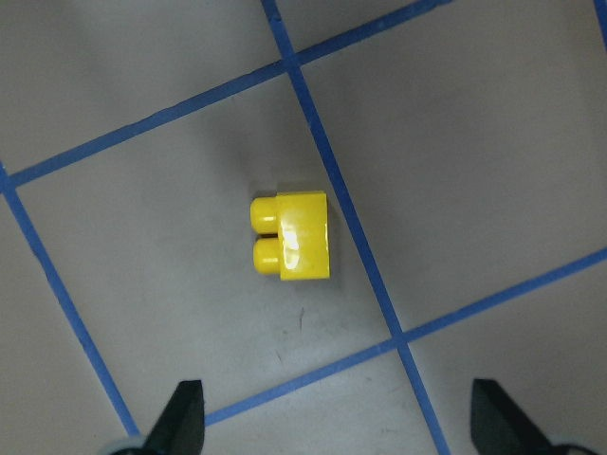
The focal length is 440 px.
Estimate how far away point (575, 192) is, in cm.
35.8
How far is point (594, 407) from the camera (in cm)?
39.2
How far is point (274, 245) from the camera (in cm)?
32.6
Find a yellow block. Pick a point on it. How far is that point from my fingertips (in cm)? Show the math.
Where the fingertips would meet: at (340, 387), depth ≈ 16.0 cm
Yellow block: at (294, 217), depth ≈ 31.7 cm
Ahead = object depth - fingertip depth = 31.7 - 16.0 = 15.7 cm
Right of the fingertips ≈ -2.1 cm
Down from the fingertips ≈ -6.6 cm
Straight-line distance = √(ahead² + right² + down²) = √(15.7² + (-2.1)² + (-6.6)²) = 17.2 cm
